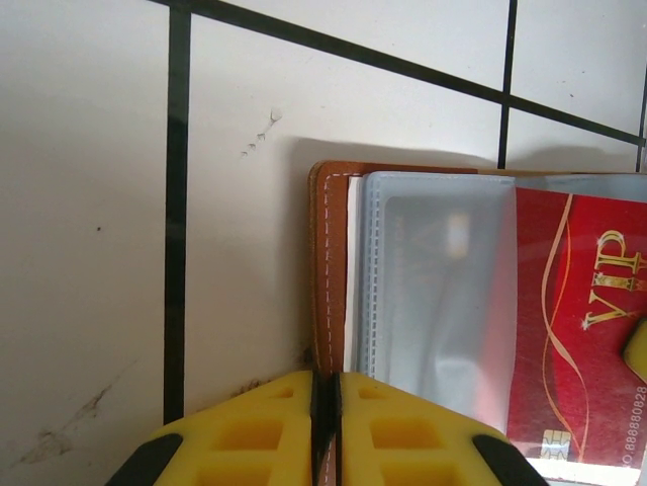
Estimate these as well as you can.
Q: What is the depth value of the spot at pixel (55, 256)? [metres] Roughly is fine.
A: roughly 0.07 m
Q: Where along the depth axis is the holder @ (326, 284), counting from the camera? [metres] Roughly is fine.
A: roughly 0.09 m
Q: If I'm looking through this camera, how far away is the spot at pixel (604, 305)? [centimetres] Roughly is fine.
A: roughly 12 cm
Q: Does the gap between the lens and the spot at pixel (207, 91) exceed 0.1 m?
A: no
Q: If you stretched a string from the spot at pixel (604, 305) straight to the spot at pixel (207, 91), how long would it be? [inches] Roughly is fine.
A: roughly 5 in
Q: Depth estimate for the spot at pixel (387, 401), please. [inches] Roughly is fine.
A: roughly 3 in
